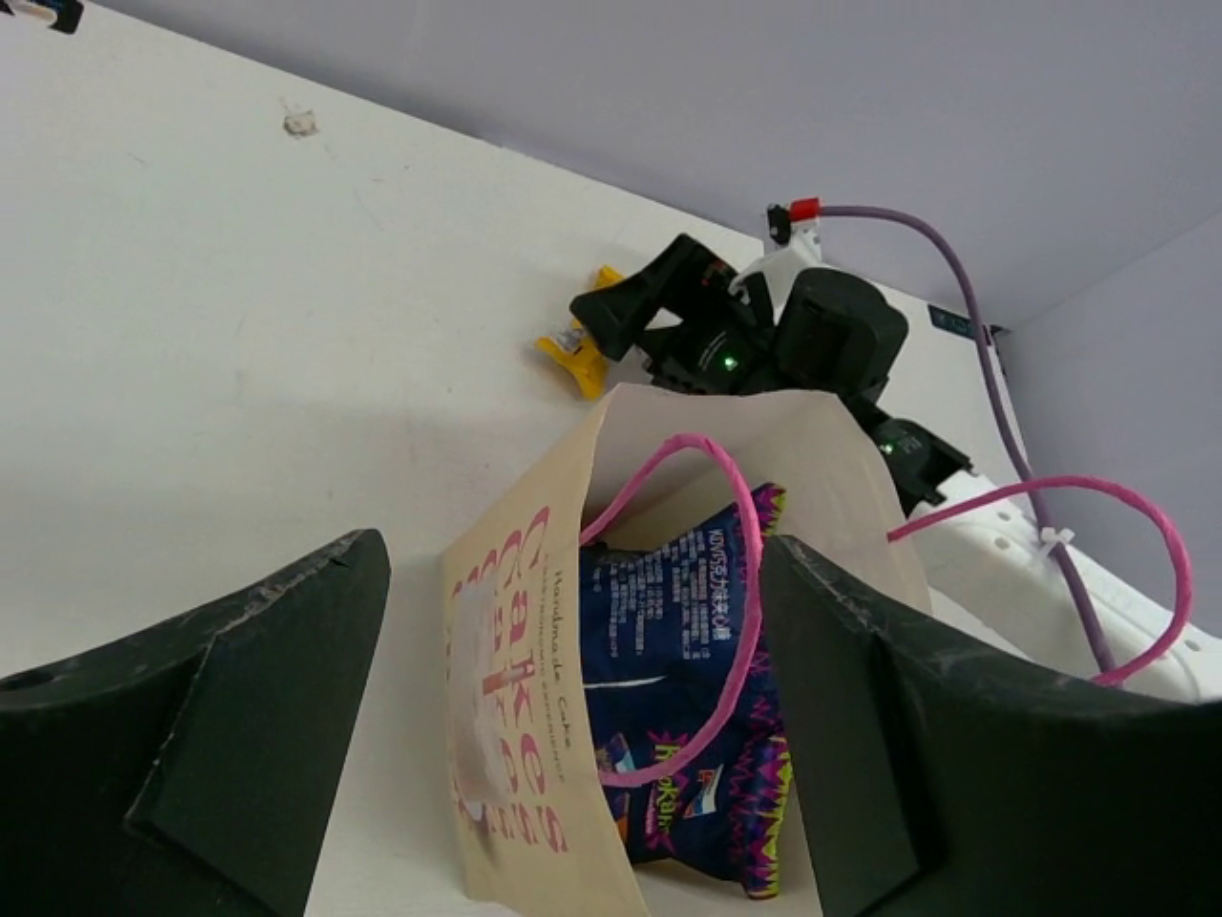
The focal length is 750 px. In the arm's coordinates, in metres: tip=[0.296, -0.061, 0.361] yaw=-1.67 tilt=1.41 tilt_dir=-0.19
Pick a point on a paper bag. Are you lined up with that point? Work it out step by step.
Paper bag: pixel (541, 849)
Where the gripper would land, going straight down: (295, 756)
Gap right in the picture ≈ 0.075 m
Gap up in the picture ≈ -0.048 m
Picture right, in the arm's axes = (cos(yaw), sin(yaw)) = (cos(-1.67), sin(-1.67)) = (-0.099, -0.995)
Picture up, in the arm's axes = (-sin(yaw), cos(yaw)) = (0.995, -0.099)
Move = gap right * picture right + gap up * picture up = 0.075 * (-0.099, -0.995) + (-0.048) * (0.995, -0.099) = (-0.055, -0.070) m
New position = tip + move = (0.296, -0.061) + (-0.055, -0.070) = (0.241, -0.131) m
Length of the move = sqrt((-0.055)^2 + (-0.070)^2) = 0.089 m
Lined up (within 0.02 m)? 0.089 >= 0.02, so no
